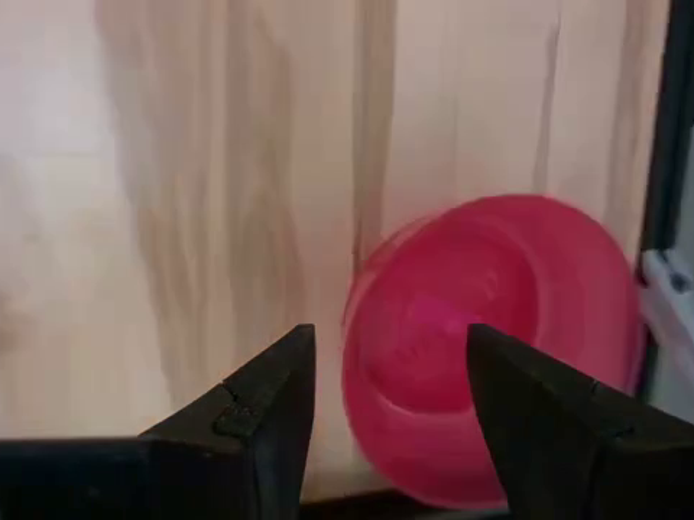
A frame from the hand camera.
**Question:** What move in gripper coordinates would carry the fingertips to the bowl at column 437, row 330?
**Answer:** 3.2cm to the right, 5.2cm down, 10.6cm forward

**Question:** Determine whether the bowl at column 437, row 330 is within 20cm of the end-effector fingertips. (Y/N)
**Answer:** Y

